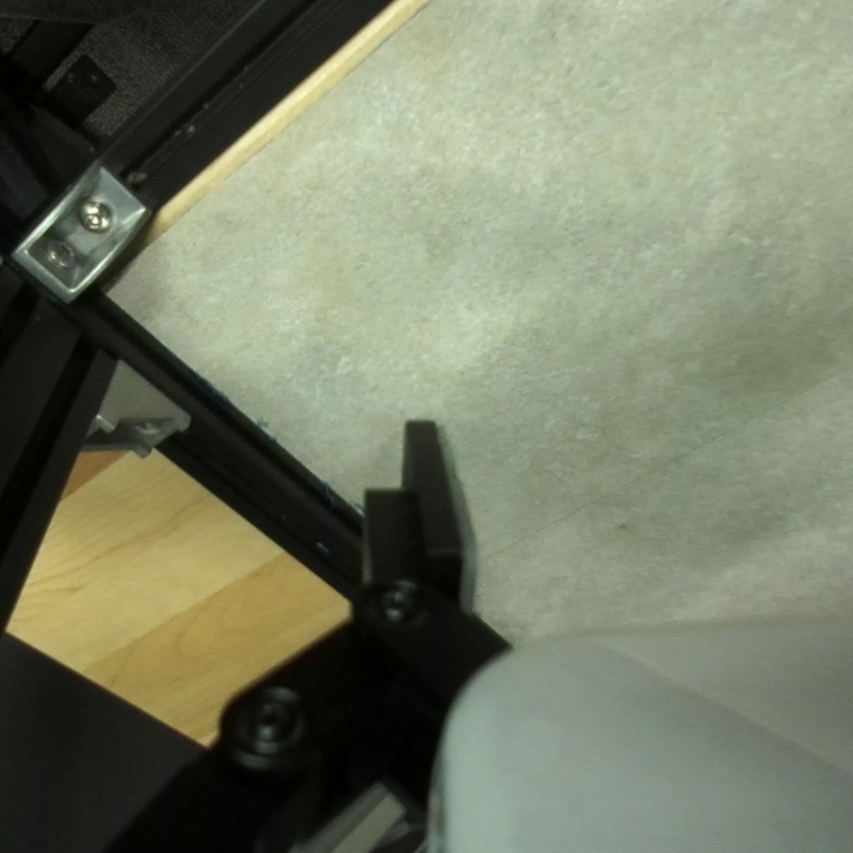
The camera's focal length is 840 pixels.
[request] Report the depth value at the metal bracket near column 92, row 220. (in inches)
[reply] 9.0 inches
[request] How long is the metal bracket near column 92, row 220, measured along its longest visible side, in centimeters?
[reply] 3.4 centimeters
